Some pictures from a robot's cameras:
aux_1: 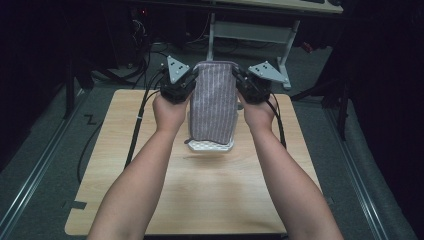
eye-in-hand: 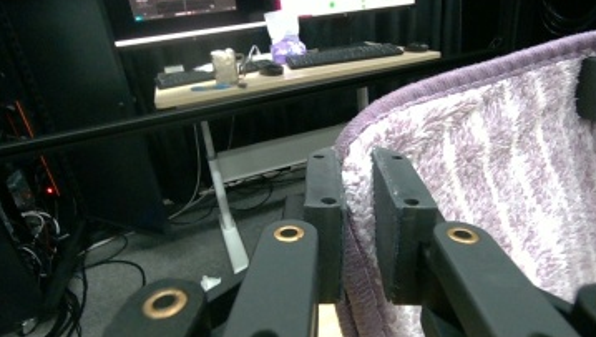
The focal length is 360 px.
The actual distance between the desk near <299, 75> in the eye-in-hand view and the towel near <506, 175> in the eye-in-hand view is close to 111 centimetres.
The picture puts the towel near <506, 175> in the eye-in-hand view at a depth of 13 centimetres.
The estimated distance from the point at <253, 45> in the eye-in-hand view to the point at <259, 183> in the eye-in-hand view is 87 centimetres.
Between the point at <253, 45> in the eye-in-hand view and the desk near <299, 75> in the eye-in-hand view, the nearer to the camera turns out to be the desk near <299, 75> in the eye-in-hand view.
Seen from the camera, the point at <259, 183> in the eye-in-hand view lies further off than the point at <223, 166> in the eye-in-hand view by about 50 centimetres.
